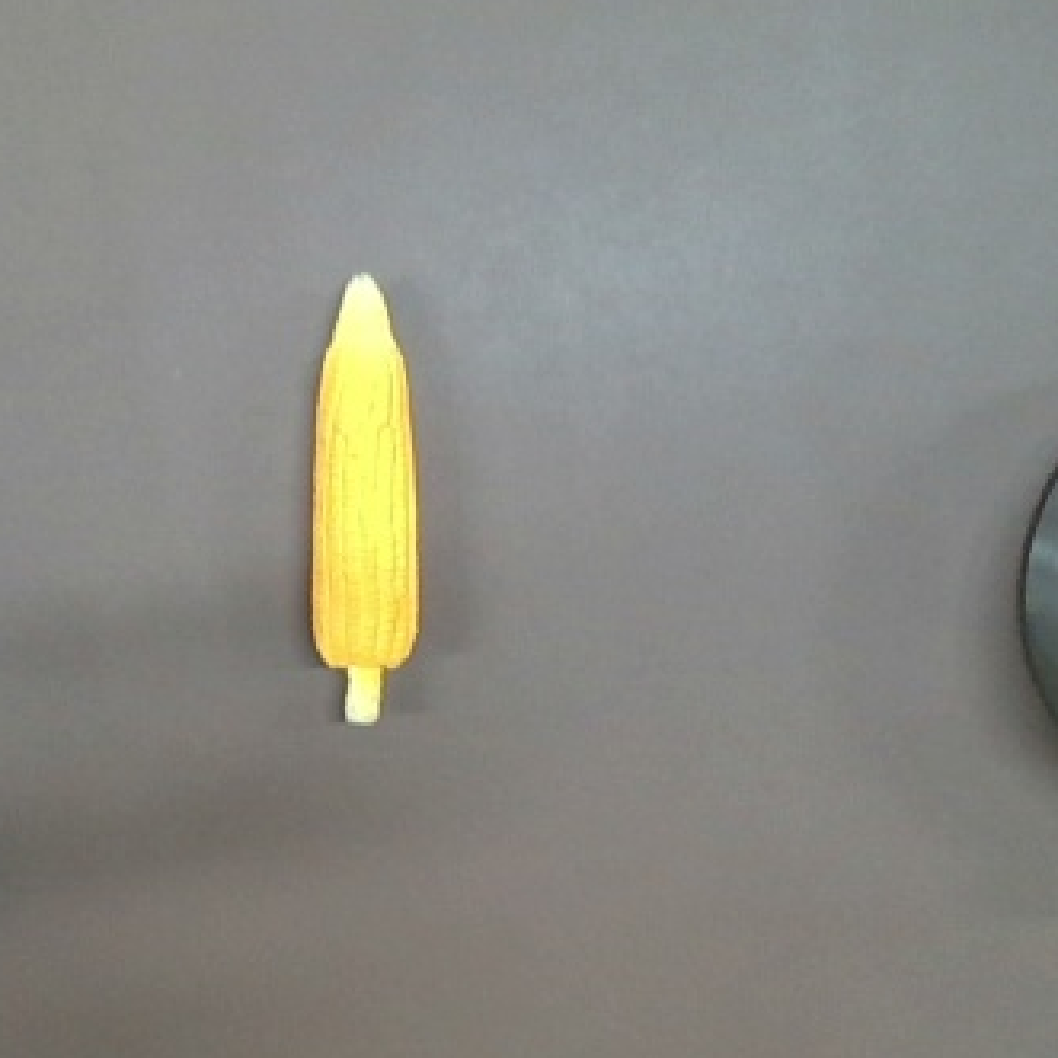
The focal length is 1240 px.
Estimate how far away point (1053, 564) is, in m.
0.585
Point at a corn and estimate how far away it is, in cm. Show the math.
Location: (362, 576)
Edge pixels: (364, 276), (364, 723)
Apparent span = 723 - 276 = 447 px
Physical span ~ 20.9 cm
Depth = focal length * physical span / apparent span = 1240 * 20.9 / 447 = 58.0 cm
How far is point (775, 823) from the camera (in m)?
0.636
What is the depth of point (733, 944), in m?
0.651
